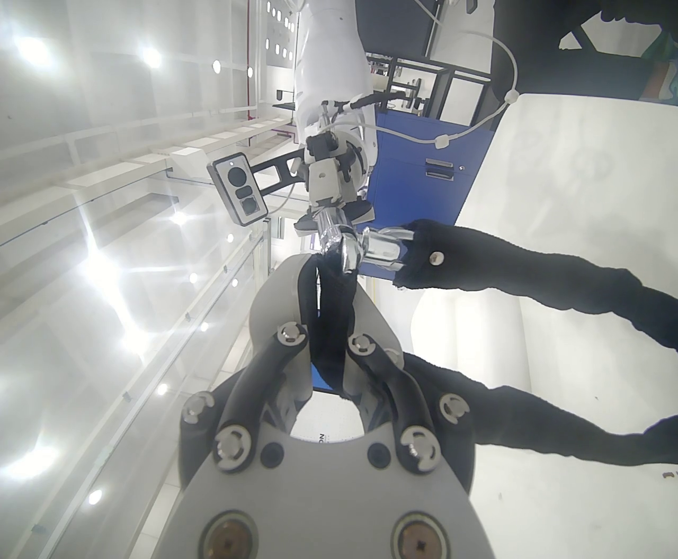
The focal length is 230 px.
At what distance from the camera does the point at (x=130, y=252) appear? Measure in meters. Tell me briefly. -> 2.86 m from the camera.
Distance between the point at (x=131, y=150) and the point at (x=130, y=252) please
Measure in meters. Tell me briefly. -> Estimated: 1.24 m.
Does the point at (x=204, y=312) lie beyond 2.5 m of the camera? Return a boolean. -> True
How much distance lies between the point at (x=204, y=312) and the point at (x=130, y=38), point to point? Measure in meters. Tell me briefly. -> roughly 3.53 m
At what distance from the camera does the point at (x=83, y=280) appear? Measure in meters. Answer in a sentence. -> The depth is 2.45 m.
What is the distance between the camera and the point at (x=168, y=454)? Measure in meters. Answer in a sentence. -> I'd say 3.73 m.
In the actual world, the point at (x=83, y=280) is how far from the point at (x=168, y=454)? Measure in meters. Answer in a sentence. -> That's roughly 3.05 m.
